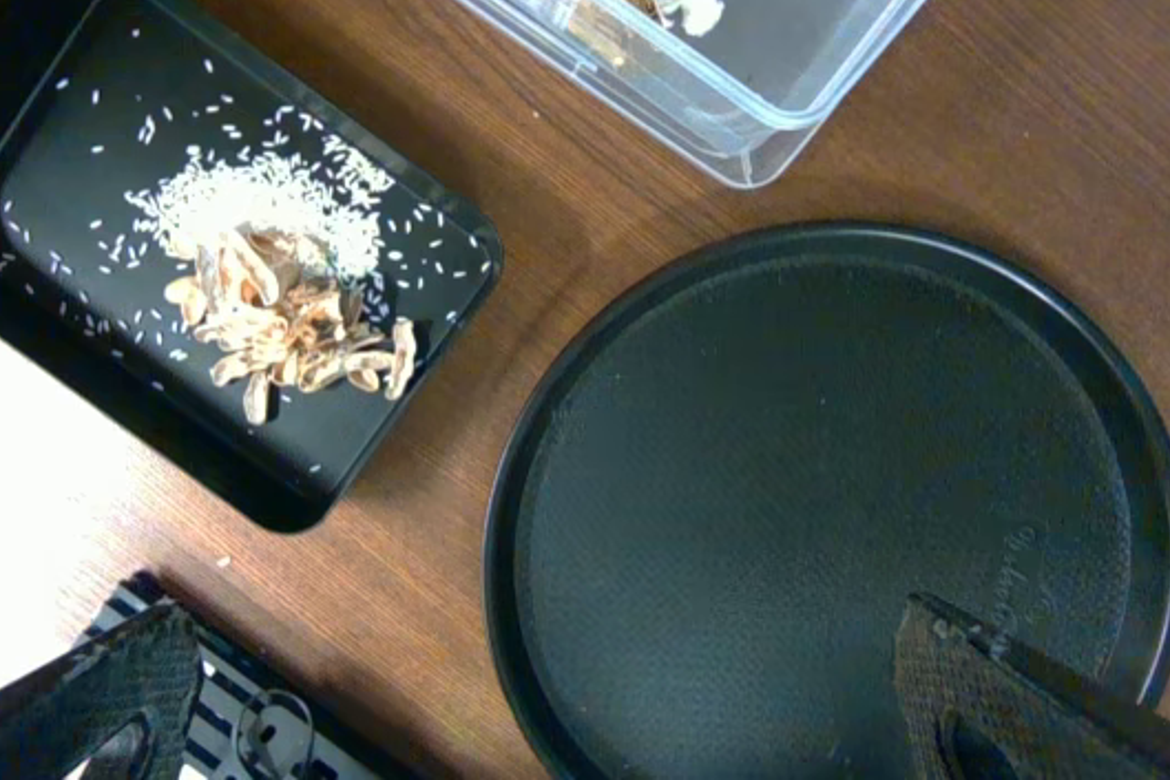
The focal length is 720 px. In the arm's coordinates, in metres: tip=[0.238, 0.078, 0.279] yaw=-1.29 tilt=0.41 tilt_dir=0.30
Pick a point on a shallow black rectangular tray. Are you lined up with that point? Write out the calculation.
Shallow black rectangular tray: pixel (87, 58)
Spot straight below the gripper: (555, 422)
Offset right in the image: about -0.249 m
Offset up in the image: about 0.188 m
Image right, in the arm's axes = (cos(yaw), sin(yaw)) = (cos(-1.29), sin(-1.29)) = (0.277, -0.961)
Image up, in the arm's axes = (-sin(yaw), cos(yaw)) = (0.961, 0.277)
Move = offset right * image right + offset up * image up = -0.249 * (0.277, -0.961) + 0.188 * (0.961, 0.277) = (0.112, 0.291) m
Goal = tip + move = (0.238, 0.078) + (0.112, 0.291) = (0.350, 0.369) m
Distance to move = sqrt(0.112^2 + 0.291^2) = 0.312 m
Lined up (within 0.02 m)? 0.312 >= 0.02, so no
